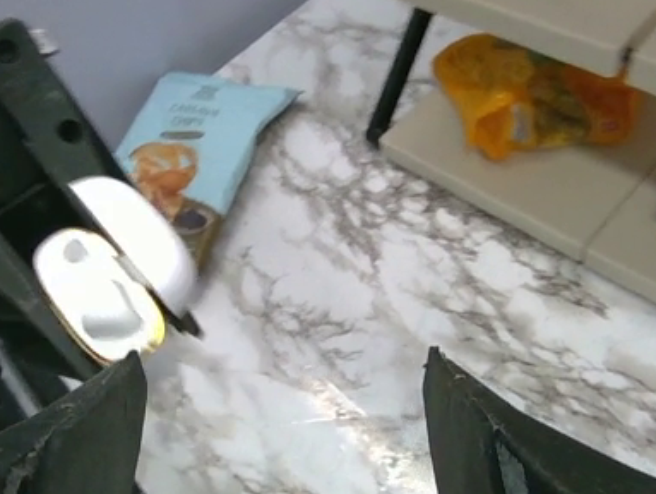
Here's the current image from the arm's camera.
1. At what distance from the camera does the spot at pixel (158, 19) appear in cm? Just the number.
80.4
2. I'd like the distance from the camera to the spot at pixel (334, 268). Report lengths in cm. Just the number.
64.8
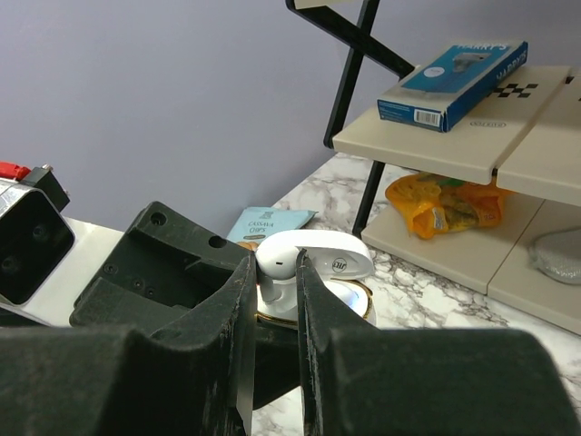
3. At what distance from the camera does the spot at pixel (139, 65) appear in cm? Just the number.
62.2
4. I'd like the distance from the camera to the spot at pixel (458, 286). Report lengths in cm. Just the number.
54.7
